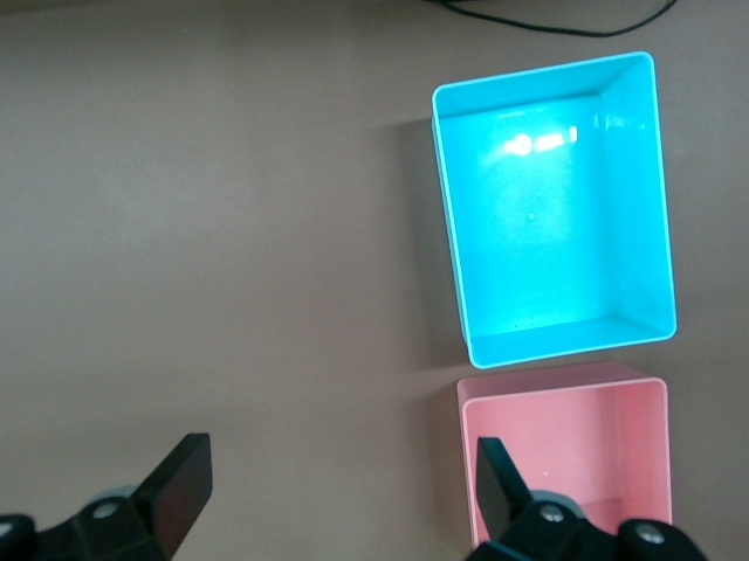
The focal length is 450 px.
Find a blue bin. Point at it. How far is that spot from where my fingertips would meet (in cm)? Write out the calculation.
Where the fingertips would meet: at (347, 447), depth ≈ 16.4 cm
Blue bin: at (550, 160), depth ≈ 58.7 cm
Forward = object depth - fingertip depth = 58.7 - 16.4 = 42.3 cm
Right of the fingertips ≈ 23.6 cm
Down from the fingertips ≈ -21.8 cm
Straight-line distance = √(forward² + right² + down²) = √(42.3² + 23.6² + (-21.8)²) = 53.1 cm
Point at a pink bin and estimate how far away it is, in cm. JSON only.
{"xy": [583, 427], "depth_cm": 62.8}
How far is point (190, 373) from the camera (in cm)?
62.5
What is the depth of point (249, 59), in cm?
57.4
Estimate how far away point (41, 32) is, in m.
0.573
